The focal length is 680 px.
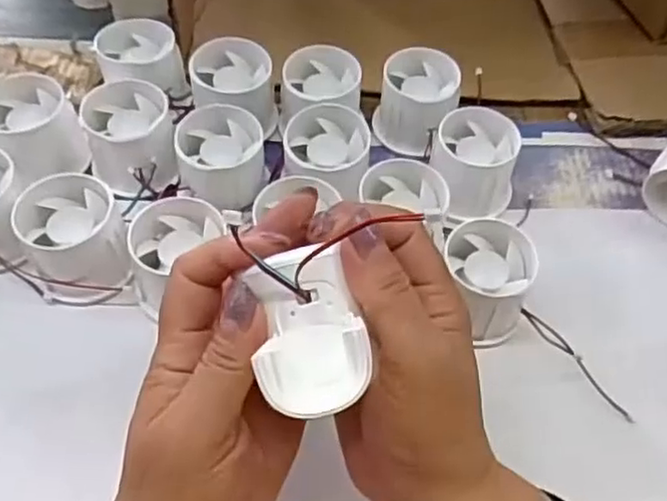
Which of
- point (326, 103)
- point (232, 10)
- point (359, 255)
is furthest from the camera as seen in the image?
point (232, 10)

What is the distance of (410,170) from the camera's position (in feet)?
1.299

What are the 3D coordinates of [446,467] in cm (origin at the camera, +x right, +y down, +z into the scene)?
(4.2, 8.1, 25.0)

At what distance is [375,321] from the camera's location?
0.247 meters

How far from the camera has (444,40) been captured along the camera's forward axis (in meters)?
0.550

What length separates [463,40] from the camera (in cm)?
55.0

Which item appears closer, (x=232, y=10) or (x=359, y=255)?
(x=359, y=255)

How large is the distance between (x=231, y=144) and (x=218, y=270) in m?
0.169

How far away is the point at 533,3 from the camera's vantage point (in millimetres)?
565

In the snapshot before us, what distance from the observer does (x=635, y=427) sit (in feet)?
1.166

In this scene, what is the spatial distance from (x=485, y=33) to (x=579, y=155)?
151 millimetres

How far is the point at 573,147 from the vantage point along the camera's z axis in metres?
0.467

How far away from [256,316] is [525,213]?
24.2cm

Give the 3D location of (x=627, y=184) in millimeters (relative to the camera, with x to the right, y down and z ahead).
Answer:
(199, -44, 446)

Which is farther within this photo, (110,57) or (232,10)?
(232,10)

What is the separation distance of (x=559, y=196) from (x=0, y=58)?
40.8 centimetres

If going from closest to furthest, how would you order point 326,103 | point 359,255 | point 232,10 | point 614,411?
point 359,255
point 614,411
point 326,103
point 232,10

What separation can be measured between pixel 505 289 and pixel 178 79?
0.260m

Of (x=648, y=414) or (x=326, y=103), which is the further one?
(x=326, y=103)

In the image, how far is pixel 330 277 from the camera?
253mm

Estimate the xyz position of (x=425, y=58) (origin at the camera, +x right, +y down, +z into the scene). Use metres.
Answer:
(0.062, -0.128, 0.452)

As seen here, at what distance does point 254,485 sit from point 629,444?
0.683 ft

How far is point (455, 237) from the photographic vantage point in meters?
0.374
